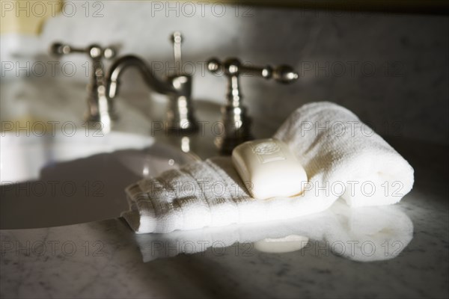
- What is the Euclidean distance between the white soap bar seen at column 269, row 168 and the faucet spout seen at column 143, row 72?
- Roughly 33.4 cm
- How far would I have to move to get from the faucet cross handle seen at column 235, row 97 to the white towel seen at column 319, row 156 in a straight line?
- Roughly 21.6 cm
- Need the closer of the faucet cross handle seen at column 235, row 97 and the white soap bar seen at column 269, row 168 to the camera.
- The white soap bar
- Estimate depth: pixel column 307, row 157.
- Roughly 91.3 cm
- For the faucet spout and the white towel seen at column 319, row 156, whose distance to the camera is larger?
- The faucet spout
